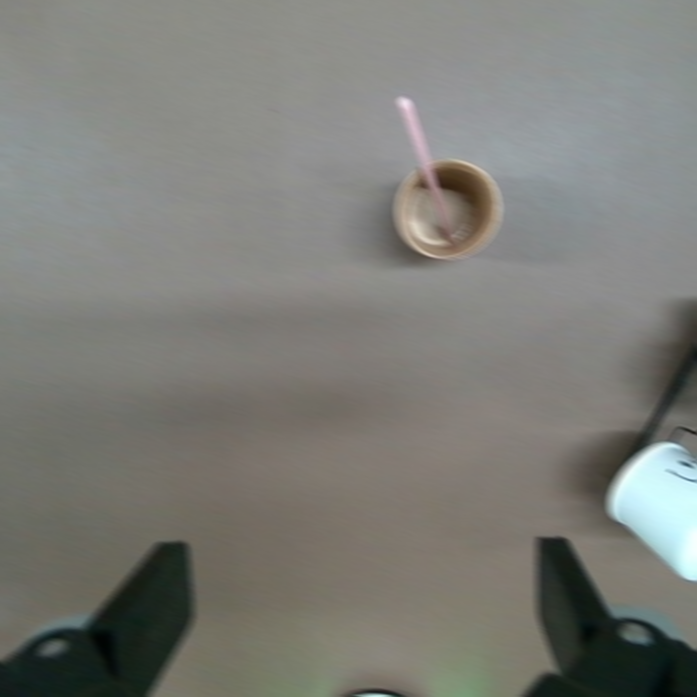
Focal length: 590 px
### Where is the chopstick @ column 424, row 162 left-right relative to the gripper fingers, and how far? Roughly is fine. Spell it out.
Right three centimetres.

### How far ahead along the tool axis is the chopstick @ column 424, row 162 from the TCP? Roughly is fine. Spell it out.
Thirty-one centimetres.

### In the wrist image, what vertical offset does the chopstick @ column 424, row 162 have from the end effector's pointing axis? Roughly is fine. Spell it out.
Up sixteen centimetres.

